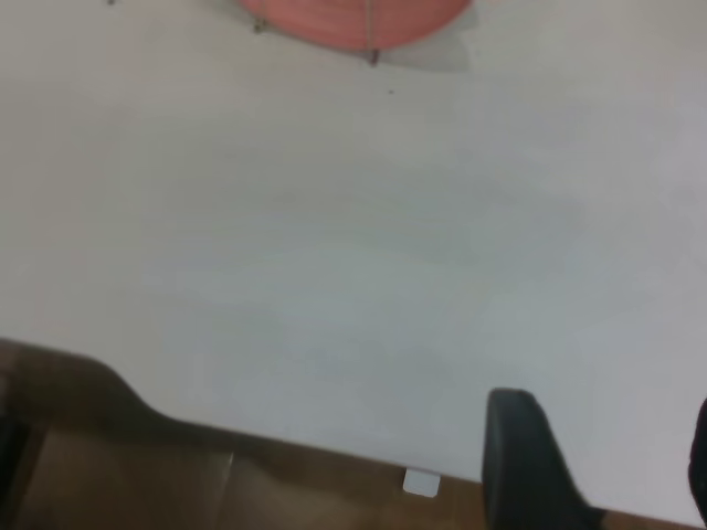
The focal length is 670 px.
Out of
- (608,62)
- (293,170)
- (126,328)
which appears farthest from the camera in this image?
(608,62)

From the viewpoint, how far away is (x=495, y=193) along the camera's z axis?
452 mm

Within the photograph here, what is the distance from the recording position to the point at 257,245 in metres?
0.429

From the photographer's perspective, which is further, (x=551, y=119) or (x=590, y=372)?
(x=551, y=119)

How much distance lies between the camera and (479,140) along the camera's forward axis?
18.23 inches

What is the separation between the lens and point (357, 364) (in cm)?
41.0

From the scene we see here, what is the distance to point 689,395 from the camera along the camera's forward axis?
41.9cm

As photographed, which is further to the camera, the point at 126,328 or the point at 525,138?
the point at 525,138

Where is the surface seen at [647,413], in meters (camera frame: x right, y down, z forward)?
(0.183, 0.088, 0.414)

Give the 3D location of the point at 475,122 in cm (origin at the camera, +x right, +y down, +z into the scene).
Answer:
(8.9, -10.3, 46.7)

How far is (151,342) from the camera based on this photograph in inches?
15.96

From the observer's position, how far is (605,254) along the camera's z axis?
444 mm

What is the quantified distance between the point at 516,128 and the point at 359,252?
144 mm

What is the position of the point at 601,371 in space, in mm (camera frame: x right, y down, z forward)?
(157, 63, 420)

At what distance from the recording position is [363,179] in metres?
0.448

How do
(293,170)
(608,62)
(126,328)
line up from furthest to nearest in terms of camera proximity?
(608,62) → (293,170) → (126,328)

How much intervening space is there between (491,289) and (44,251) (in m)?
0.280

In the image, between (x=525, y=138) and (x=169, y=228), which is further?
(x=525, y=138)

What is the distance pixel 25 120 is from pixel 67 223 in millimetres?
79

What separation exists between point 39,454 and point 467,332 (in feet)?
3.079

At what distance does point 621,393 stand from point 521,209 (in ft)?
0.433

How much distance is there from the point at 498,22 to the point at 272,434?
13.06 inches

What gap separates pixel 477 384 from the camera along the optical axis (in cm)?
41.2
